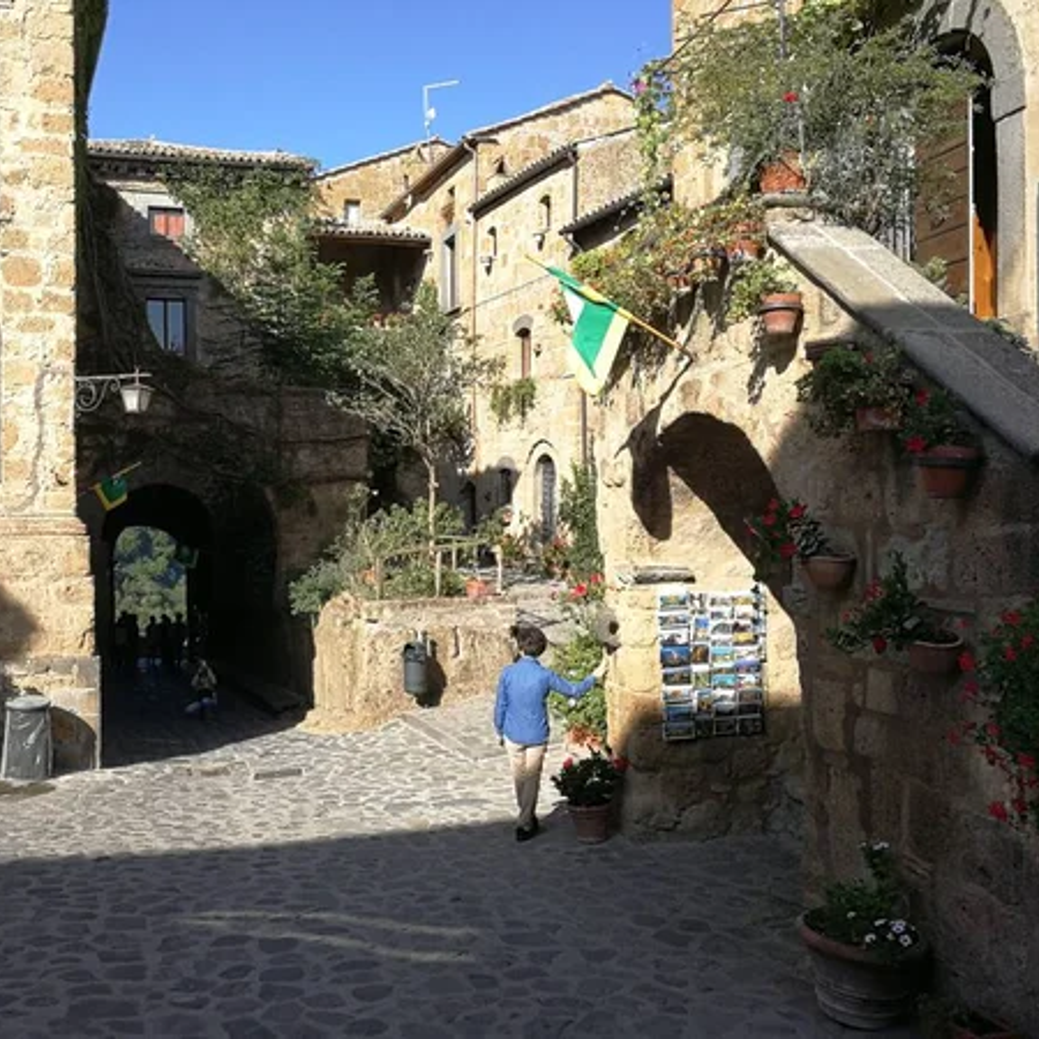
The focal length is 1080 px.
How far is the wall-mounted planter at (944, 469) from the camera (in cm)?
433.2
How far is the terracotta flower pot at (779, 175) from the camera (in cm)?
612.1
